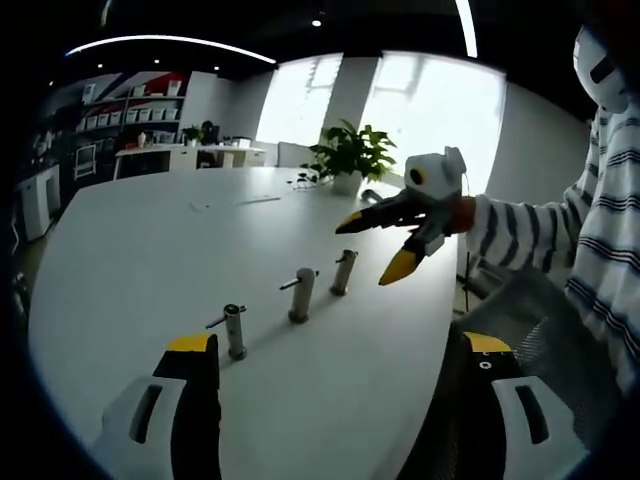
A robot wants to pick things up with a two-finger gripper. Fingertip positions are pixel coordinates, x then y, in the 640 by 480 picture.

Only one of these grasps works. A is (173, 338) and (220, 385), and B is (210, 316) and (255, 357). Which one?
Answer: B

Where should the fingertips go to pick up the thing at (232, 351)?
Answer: [[217, 316], [244, 356]]

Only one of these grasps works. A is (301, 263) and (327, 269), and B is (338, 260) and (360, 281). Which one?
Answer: B

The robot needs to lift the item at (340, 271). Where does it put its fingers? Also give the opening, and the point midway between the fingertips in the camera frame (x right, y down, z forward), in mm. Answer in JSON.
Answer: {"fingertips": [[330, 269], [356, 275]], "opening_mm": 37, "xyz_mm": [12, 39, 289]}

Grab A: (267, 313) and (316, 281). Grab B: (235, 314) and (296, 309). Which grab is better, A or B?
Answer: A

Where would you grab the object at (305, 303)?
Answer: [[283, 279], [319, 313]]

